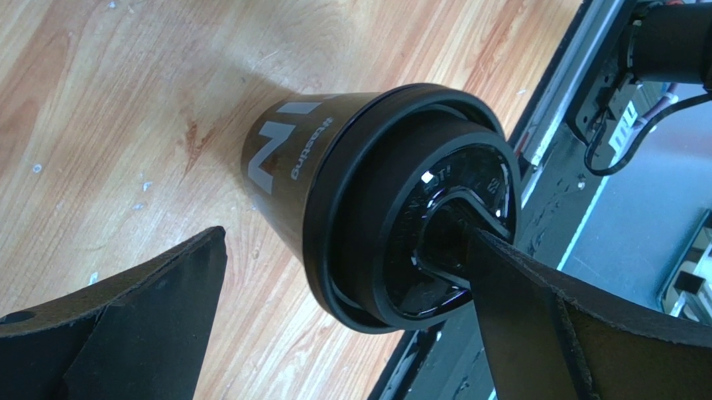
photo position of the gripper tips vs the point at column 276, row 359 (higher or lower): higher
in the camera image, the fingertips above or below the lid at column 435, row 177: below
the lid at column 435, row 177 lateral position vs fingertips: 3 centimetres to the right
